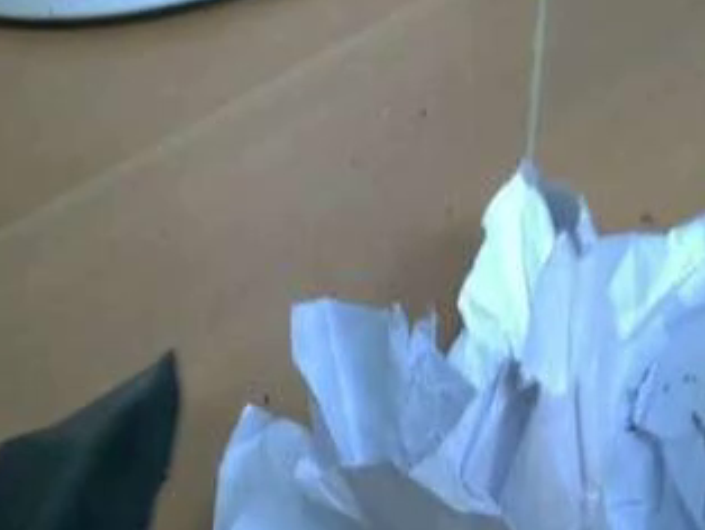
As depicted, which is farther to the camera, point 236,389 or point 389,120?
point 389,120

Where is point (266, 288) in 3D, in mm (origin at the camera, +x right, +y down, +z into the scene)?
(-26, 6, 222)

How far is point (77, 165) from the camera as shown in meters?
0.27

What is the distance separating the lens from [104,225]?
24.8 centimetres

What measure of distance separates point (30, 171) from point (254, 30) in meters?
0.10

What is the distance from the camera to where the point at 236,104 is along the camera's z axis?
0.909 feet

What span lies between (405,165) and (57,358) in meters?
0.12

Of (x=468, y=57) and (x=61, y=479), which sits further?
(x=468, y=57)

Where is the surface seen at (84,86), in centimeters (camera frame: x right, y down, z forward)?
(-10.3, -5.0, 29.5)

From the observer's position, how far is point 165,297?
225 mm

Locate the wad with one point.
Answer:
(533,508)

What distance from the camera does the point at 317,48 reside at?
29.3 cm

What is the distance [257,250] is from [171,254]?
0.089 feet

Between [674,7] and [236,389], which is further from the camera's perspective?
[674,7]

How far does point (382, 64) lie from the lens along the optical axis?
0.28m

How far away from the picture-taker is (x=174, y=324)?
218 mm

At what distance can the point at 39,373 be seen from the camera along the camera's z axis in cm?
21.3

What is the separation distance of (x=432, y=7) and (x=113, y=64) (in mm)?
127
